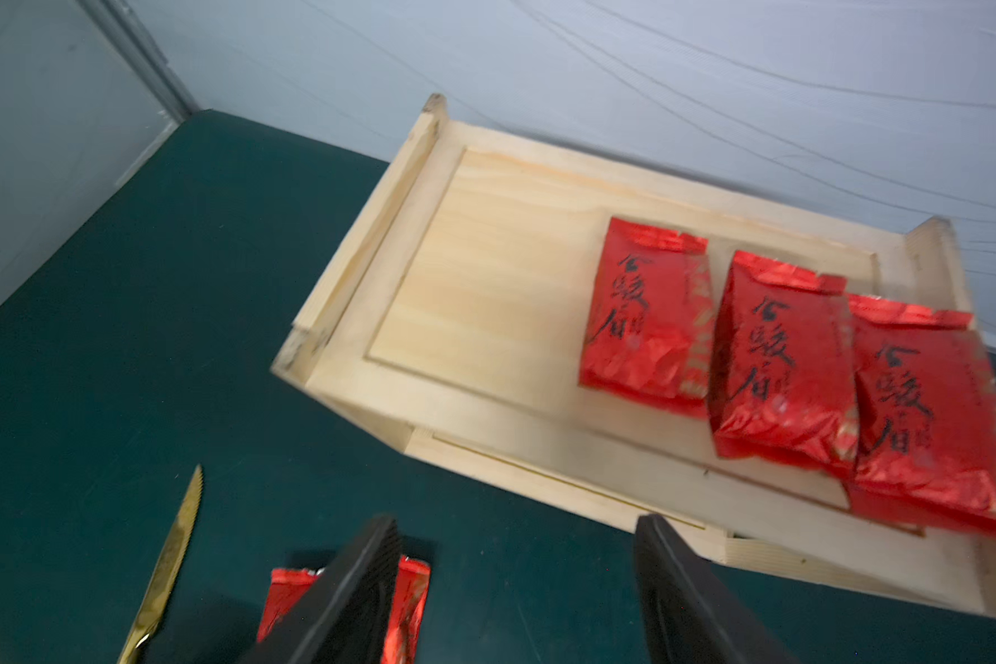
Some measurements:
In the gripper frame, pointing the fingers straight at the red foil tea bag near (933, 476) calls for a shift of 16.1 cm right and 2.4 cm down.
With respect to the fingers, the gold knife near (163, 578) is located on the left.
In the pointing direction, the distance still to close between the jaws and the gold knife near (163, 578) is 12.9 cm.
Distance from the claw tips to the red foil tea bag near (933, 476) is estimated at 16.9 cm.
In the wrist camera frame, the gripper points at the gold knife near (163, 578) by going down.
